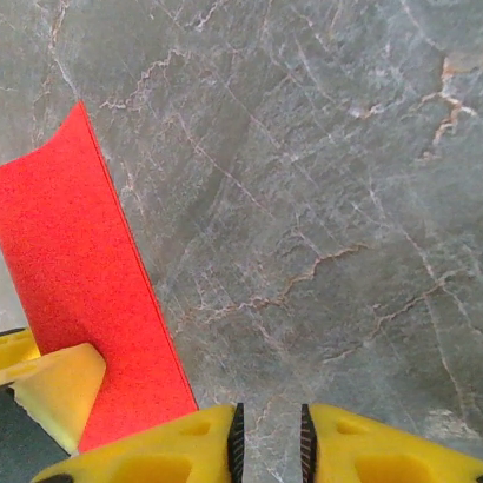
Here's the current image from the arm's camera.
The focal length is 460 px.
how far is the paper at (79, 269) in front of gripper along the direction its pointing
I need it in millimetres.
I'd say 97 mm.
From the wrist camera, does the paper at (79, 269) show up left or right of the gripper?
Left!
